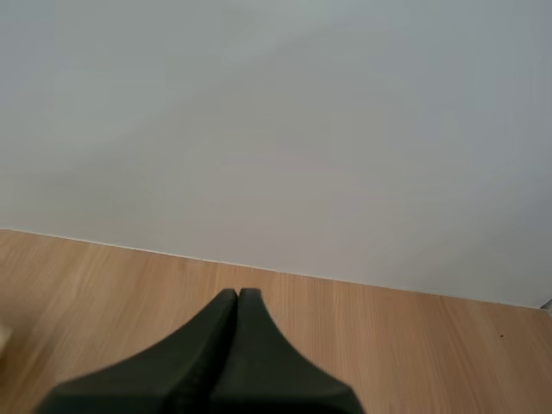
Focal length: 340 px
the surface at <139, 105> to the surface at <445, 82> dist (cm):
27.1
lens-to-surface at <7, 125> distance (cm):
33.8
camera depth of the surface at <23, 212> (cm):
43.7
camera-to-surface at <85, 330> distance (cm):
38.1
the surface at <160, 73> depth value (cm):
28.8
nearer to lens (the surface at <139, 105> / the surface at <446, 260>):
surface at <139, 105>
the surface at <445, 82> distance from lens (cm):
27.4
